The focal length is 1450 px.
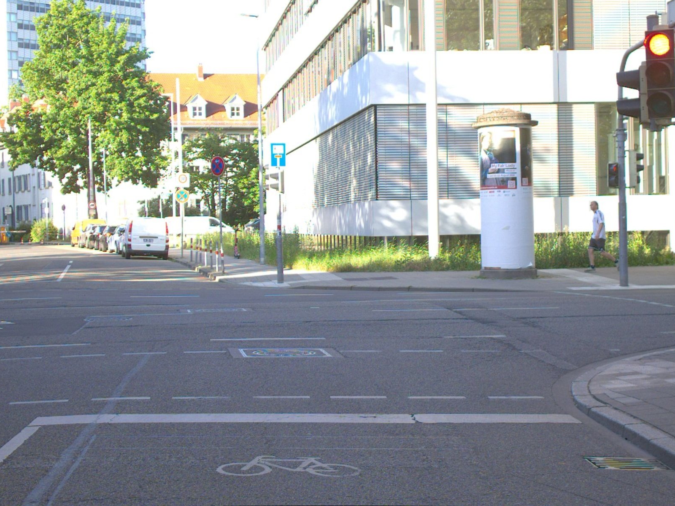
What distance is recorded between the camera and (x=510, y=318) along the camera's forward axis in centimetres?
2236

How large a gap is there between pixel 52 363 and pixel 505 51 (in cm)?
3333

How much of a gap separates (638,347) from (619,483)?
890 centimetres

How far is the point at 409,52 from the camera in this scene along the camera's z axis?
154 ft

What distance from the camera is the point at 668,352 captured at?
1708 centimetres

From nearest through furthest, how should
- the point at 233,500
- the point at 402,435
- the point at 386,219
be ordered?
the point at 233,500, the point at 402,435, the point at 386,219

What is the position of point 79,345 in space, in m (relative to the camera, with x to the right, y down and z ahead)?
(-3.28, 1.17, 18.32)

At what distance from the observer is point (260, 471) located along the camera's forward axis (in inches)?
360

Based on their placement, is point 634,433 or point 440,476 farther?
point 634,433

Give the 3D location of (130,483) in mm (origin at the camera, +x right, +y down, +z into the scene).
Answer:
(-1230, 1362, 8610)

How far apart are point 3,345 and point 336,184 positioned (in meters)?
43.5

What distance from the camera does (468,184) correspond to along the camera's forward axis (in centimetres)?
4737

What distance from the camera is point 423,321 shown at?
21.8 meters

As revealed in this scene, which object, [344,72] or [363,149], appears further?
[344,72]

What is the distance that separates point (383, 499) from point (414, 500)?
20cm

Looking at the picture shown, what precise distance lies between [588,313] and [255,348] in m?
7.40

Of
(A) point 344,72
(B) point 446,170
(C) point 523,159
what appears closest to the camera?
(C) point 523,159

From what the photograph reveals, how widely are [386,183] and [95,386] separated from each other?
3428 centimetres

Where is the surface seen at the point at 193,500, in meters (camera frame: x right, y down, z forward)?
(-0.81, 1.38, 8.08)

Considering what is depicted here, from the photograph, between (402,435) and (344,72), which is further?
(344,72)

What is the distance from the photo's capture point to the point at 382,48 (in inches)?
1942

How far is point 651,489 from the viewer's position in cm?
876

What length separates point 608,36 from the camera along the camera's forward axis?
47.8 metres
